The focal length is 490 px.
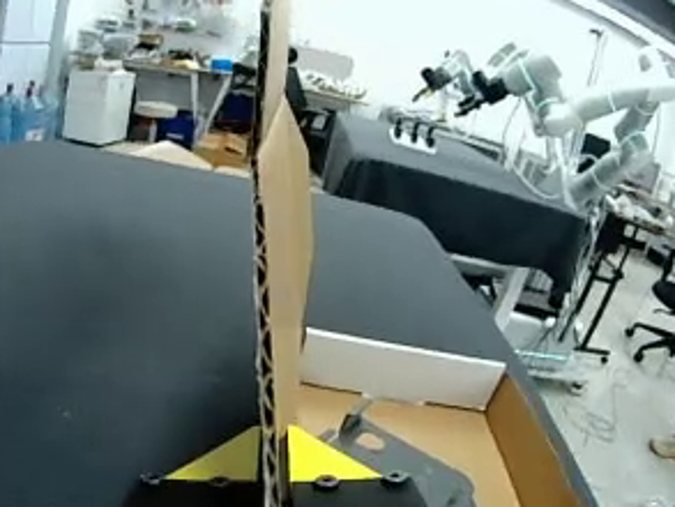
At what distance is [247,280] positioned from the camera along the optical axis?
0.416 metres

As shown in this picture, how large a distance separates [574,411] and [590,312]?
3.206 feet

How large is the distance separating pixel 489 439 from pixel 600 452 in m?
1.698

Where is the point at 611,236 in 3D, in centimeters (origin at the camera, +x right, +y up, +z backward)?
(152.2, 9.5, -238.7)

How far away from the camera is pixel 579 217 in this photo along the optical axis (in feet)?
4.369

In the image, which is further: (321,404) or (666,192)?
(666,192)

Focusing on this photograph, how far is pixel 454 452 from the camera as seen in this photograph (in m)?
0.266

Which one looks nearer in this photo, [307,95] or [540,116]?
[540,116]

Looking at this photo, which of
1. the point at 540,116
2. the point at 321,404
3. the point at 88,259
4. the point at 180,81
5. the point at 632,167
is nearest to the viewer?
the point at 321,404

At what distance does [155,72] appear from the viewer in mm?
4126

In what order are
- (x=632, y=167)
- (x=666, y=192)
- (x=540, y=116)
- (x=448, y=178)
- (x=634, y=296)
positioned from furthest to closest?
(x=666, y=192) > (x=634, y=296) > (x=632, y=167) > (x=540, y=116) > (x=448, y=178)

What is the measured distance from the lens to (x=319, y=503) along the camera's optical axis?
0.078 metres

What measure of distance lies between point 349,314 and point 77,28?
15.661ft

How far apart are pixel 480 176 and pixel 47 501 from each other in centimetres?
144.3

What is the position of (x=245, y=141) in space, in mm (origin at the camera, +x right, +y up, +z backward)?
(-774, 959, -4031)

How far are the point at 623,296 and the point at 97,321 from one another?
409.7cm

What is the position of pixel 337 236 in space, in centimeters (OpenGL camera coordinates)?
(0.0, 2.1, -57.8)

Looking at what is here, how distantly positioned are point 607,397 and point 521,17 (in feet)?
13.769

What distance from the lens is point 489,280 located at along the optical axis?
188.8 centimetres

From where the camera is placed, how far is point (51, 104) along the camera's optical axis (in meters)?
3.332

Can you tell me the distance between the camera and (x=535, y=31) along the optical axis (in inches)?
182.57

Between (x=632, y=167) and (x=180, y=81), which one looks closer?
(x=632, y=167)

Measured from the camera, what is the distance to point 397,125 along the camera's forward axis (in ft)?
5.880
